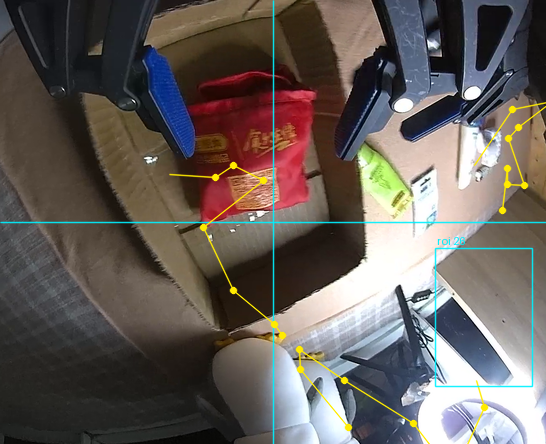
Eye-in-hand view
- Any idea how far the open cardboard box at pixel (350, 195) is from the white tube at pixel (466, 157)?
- 28.1cm.
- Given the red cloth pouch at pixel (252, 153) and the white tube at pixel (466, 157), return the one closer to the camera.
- The red cloth pouch.
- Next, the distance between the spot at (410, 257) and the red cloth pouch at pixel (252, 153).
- 36.4cm.
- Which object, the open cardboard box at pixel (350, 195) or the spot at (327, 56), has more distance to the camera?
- The open cardboard box at pixel (350, 195).
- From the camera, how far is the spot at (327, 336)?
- 42.4cm.
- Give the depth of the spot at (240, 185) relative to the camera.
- 18.8cm.
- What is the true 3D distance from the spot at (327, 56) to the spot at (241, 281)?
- 23.3cm.
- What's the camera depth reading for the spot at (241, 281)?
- 27.5cm.
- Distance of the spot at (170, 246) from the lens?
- 20.1cm.
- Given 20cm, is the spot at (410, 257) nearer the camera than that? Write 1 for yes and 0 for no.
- 0
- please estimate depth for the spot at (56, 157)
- 16.2cm.
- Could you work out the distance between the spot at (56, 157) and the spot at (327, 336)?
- 47.3cm.
